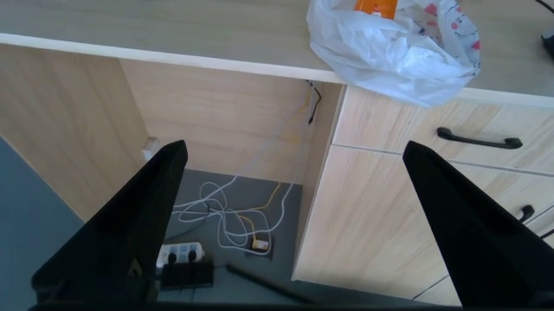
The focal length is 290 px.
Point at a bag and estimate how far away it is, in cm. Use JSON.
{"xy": [394, 39], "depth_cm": 32.1}
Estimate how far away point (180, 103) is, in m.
1.086
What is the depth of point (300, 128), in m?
1.090
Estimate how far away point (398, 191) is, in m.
0.585
